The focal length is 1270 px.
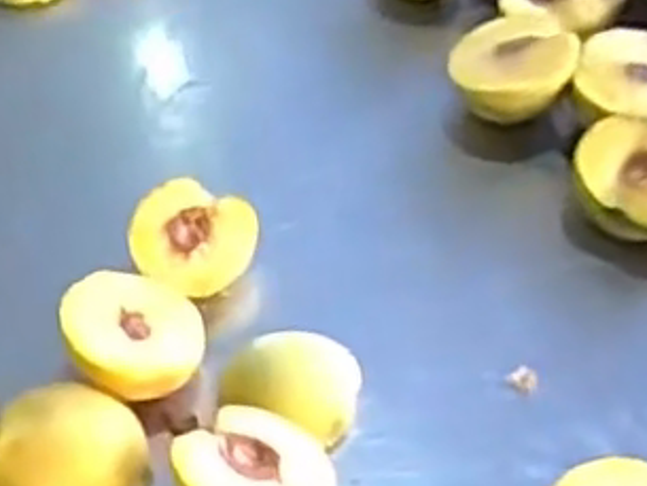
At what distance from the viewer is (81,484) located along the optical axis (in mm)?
521

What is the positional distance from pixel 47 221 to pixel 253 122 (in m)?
0.129

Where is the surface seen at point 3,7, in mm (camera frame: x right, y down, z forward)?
(-200, -147, 778)

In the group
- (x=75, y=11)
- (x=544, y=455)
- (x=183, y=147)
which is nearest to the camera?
(x=544, y=455)

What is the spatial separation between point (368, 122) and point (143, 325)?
0.206 meters

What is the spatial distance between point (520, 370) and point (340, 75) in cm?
22.9

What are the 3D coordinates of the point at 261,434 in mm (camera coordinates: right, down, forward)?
(-26, 80, 532)

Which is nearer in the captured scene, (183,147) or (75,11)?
(183,147)

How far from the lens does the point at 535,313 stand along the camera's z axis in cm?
62.4

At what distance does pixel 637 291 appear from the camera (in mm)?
625

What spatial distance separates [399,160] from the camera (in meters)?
0.692

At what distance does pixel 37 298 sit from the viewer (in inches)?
24.65

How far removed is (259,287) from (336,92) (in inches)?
5.86

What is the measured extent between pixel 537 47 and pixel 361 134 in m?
0.103

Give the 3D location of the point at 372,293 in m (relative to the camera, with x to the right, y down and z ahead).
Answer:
(0.023, 0.025, 0.636)

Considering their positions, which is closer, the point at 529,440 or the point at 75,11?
the point at 529,440

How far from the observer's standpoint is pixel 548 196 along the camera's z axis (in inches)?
26.35

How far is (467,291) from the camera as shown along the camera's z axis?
0.637 meters

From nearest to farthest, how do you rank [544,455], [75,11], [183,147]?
[544,455], [183,147], [75,11]

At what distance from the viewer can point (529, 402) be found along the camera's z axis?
59.2 cm

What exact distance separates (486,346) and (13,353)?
22.6 centimetres

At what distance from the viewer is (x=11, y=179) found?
679 mm
